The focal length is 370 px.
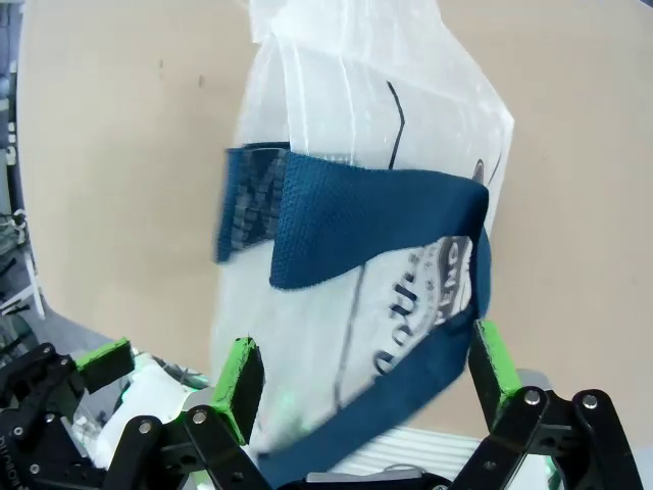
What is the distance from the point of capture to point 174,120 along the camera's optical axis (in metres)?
0.40

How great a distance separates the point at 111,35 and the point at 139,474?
1.728 ft

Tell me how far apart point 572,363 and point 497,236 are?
0.617ft

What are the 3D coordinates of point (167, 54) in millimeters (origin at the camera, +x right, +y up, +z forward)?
(-183, 241, 375)

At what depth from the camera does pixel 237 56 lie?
1.166 ft

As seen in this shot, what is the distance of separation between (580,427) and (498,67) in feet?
1.05

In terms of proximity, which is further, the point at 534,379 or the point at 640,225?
the point at 640,225

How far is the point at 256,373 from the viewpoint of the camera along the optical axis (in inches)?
4.99

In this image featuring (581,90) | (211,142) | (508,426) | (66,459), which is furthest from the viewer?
(211,142)

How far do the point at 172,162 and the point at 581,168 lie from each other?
1.477 ft

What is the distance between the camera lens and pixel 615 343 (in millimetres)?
326

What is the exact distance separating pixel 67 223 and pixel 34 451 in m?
0.52

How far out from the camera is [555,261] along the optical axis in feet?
1.07

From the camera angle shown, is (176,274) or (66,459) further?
(176,274)

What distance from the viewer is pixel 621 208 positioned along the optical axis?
0.28 metres

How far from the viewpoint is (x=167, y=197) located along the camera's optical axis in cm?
43.7

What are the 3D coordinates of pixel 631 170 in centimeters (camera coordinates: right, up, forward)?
(31.0, 8.5, 27.0)

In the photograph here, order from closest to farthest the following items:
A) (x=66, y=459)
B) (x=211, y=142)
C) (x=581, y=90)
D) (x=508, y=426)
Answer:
1. (x=508, y=426)
2. (x=66, y=459)
3. (x=581, y=90)
4. (x=211, y=142)

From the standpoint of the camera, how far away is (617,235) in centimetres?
29.4

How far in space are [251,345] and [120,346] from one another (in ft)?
0.37

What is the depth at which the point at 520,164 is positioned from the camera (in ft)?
1.02

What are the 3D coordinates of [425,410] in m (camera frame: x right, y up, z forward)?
(0.131, -0.192, 0.424)

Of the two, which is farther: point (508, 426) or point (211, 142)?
point (211, 142)
